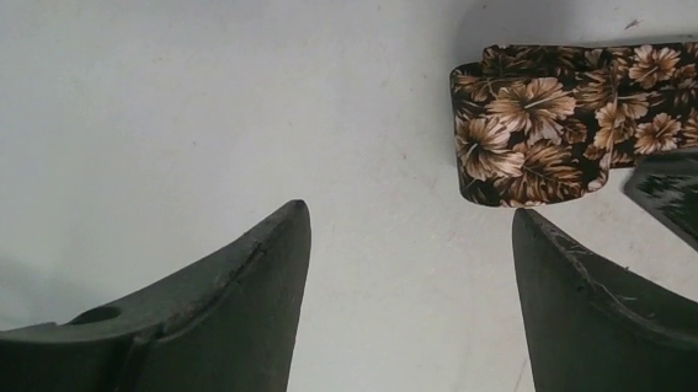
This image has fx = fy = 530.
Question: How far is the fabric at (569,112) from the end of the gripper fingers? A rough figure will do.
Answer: 3 in

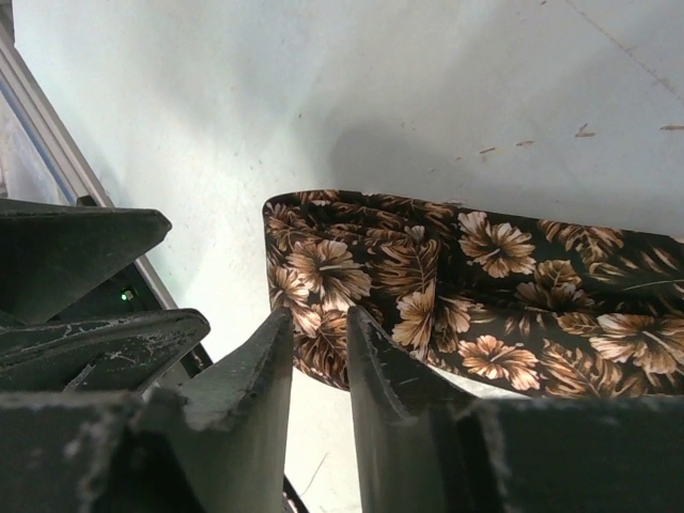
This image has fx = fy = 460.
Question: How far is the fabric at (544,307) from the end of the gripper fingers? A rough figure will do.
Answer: 3 in

